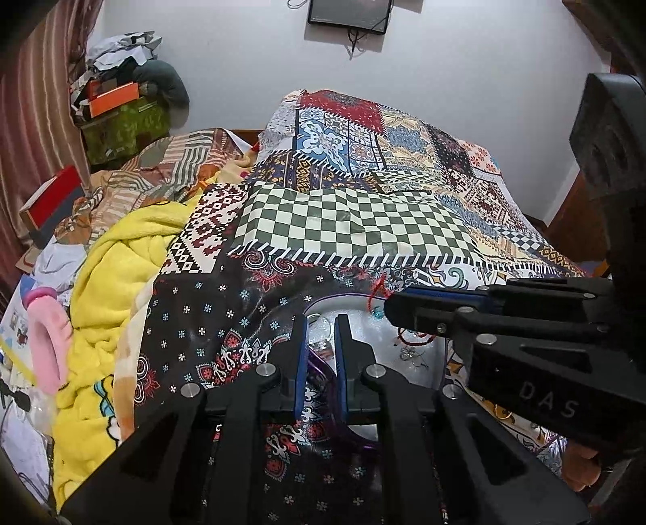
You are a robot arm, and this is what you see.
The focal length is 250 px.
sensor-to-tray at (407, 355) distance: 14.6 cm.
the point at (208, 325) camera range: 17.0 cm.
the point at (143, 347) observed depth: 16.2 cm.
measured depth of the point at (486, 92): 101.1 cm.
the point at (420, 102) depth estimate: 115.5 cm.
